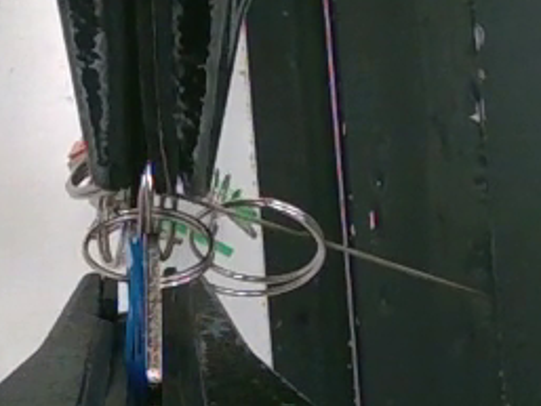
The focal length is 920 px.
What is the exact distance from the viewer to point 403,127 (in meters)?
0.41

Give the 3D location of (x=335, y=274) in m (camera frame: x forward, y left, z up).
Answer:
(0.408, -0.027, -0.031)

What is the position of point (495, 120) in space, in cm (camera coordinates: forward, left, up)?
(40.9, -9.6, 3.6)

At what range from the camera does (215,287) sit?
40.0 centimetres

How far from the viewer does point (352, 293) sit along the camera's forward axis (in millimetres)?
408

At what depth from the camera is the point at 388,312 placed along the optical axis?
0.41 metres

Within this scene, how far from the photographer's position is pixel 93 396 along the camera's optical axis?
90 mm

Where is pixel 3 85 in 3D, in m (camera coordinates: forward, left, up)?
(0.391, 0.118, 0.052)

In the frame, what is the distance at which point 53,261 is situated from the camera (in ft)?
1.30

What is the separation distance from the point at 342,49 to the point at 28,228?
158 mm

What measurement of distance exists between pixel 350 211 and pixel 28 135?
14.5cm

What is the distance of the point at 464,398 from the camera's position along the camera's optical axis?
41.3 cm

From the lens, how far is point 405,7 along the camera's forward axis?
15.90 inches

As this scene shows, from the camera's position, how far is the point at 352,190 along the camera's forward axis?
1.333 ft
